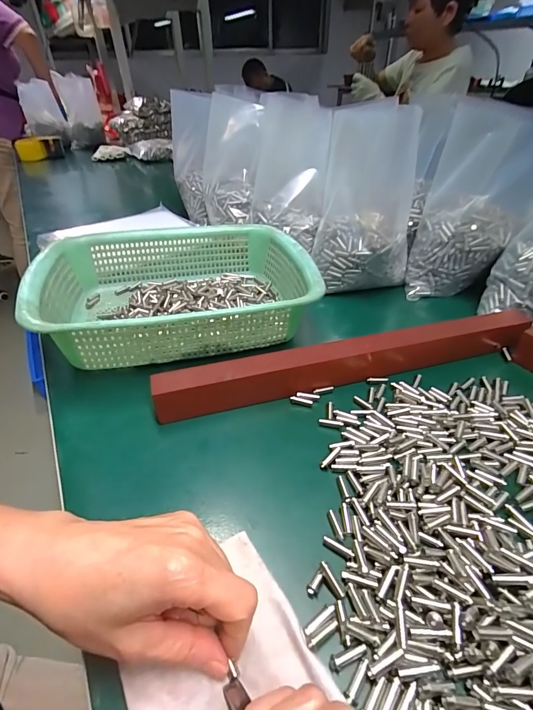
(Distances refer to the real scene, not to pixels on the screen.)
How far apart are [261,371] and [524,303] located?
318 mm

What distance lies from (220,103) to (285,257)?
12.24 inches

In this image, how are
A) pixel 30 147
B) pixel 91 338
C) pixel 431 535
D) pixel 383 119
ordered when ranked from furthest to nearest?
pixel 30 147
pixel 383 119
pixel 91 338
pixel 431 535

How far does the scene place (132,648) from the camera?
0.541 feet

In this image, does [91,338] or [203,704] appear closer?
[203,704]

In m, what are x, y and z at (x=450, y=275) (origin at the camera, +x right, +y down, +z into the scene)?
(0.243, -0.105, 0.473)

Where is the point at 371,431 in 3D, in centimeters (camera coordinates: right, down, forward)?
(8.9, 6.5, 30.4)

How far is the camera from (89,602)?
0.161 metres

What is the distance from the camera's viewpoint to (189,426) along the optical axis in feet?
1.045

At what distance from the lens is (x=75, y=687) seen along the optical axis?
1.023ft

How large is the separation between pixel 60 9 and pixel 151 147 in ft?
5.162

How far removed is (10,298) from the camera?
202.6 centimetres

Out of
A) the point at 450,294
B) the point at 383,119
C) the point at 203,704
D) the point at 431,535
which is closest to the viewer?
the point at 203,704

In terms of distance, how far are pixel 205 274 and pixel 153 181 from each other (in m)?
0.975

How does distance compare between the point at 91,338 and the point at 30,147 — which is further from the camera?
the point at 30,147

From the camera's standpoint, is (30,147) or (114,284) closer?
(114,284)

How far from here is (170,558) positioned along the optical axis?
169 mm

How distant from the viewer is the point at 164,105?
1251 mm

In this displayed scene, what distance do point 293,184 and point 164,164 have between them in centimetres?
88.9

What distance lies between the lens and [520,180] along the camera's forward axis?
15.94 inches

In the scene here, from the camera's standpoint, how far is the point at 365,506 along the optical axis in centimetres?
25.2

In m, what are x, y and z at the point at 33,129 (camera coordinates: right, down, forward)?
(-0.850, -0.825, 1.308)

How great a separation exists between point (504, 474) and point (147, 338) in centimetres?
31.9
